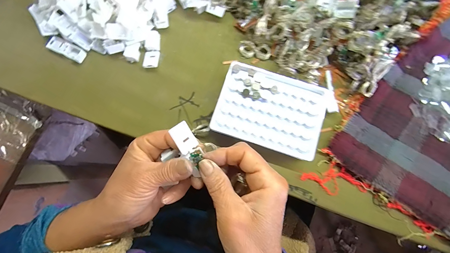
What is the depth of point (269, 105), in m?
0.267
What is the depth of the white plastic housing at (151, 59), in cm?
30.5
